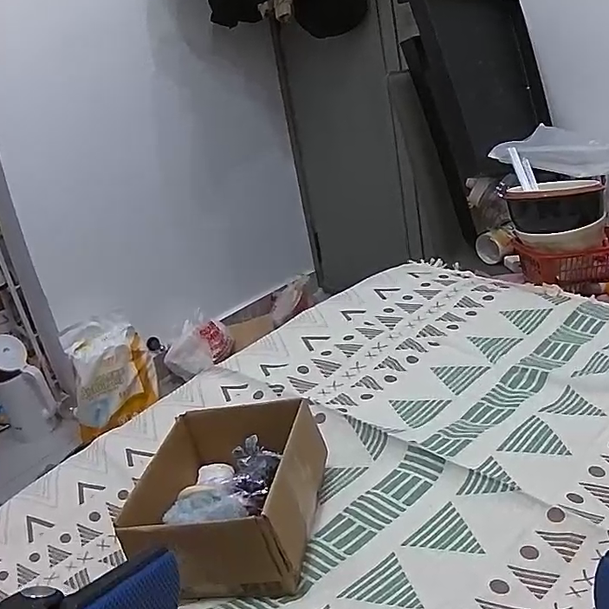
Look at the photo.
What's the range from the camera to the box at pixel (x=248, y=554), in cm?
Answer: Approximately 54.1 cm.
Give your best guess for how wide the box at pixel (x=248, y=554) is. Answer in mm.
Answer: Approximately 189 mm.
